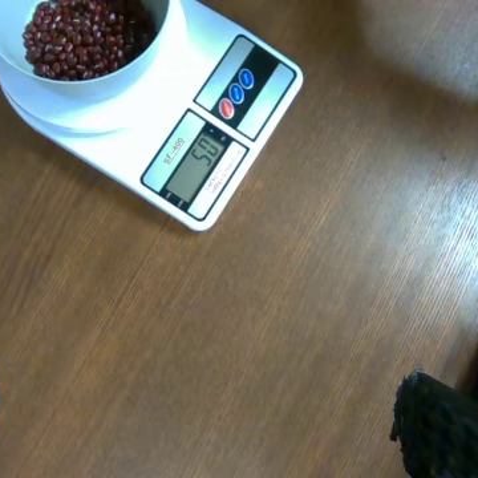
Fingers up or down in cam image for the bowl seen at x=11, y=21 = up
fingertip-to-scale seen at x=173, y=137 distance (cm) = 25.1
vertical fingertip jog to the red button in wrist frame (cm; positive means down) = -1.9
